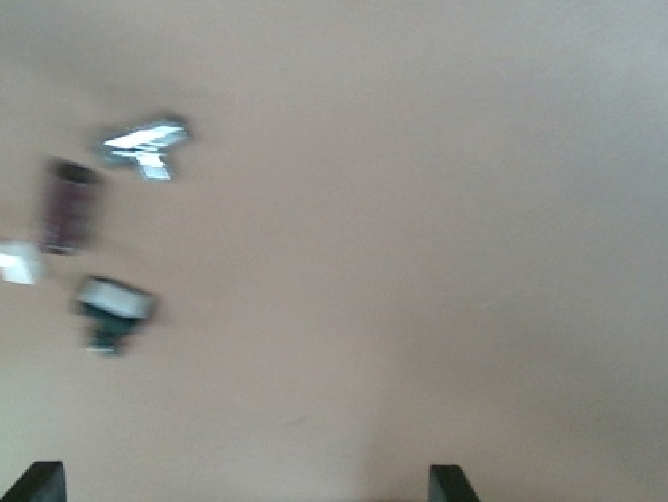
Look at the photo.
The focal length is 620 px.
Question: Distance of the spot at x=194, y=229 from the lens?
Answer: Relative to the camera, the spot at x=194, y=229 sits at a depth of 43.9 centimeters.

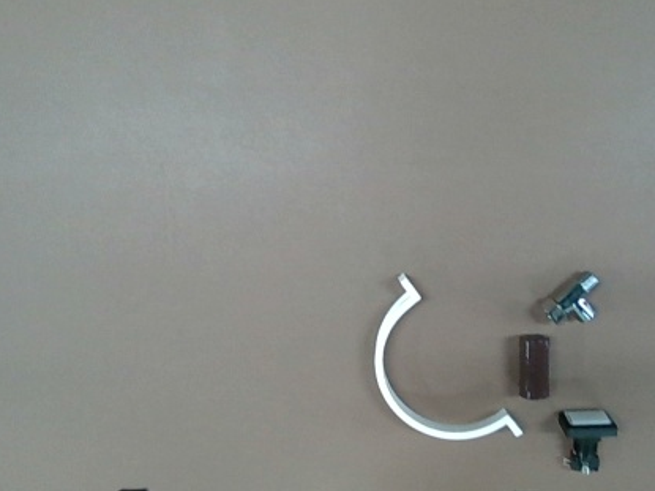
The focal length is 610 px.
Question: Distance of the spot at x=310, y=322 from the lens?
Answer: Relative to the camera, the spot at x=310, y=322 sits at a depth of 62.7 centimeters.

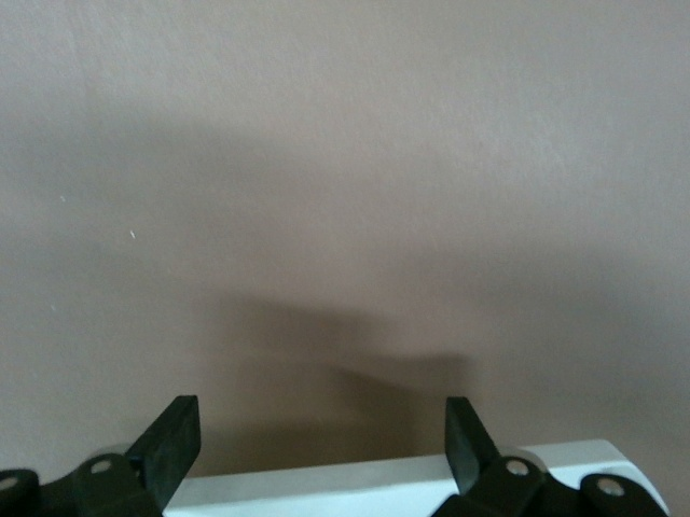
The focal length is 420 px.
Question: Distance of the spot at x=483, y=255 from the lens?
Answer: Relative to the camera, the spot at x=483, y=255 sits at a depth of 20.9 centimeters.

